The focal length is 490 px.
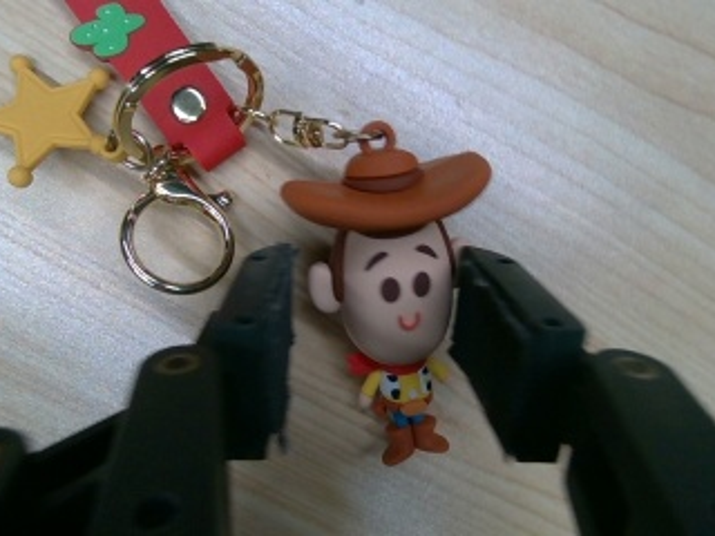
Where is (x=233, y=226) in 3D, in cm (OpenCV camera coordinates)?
(-2.9, -1.0, 11.2)

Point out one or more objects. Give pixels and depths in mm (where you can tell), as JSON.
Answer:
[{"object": "yellow star charm", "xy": [39, 115], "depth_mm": 95}, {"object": "red strap", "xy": [166, 39], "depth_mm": 100}, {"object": "gold ring", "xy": [175, 235]}]

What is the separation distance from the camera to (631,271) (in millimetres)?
132

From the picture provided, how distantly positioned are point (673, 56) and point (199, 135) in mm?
122

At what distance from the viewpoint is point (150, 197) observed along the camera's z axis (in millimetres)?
100

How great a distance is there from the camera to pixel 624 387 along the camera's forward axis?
6.5cm

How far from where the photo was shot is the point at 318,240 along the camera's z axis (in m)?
0.12

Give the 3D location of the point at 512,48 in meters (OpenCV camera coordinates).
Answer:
(0.038, -0.054, 0.121)

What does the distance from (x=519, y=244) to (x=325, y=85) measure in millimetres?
62

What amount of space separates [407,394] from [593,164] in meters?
0.08

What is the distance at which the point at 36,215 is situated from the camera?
4.03 inches

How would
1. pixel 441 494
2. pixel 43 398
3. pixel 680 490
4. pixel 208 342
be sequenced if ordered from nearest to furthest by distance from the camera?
pixel 680 490 < pixel 208 342 < pixel 43 398 < pixel 441 494

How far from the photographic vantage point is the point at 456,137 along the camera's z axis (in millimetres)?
120

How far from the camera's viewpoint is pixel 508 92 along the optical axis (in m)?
0.12

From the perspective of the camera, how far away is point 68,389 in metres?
0.11

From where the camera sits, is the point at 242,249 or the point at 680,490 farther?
the point at 242,249

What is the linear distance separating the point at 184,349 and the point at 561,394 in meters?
0.06

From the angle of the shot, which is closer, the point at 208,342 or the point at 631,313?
the point at 208,342
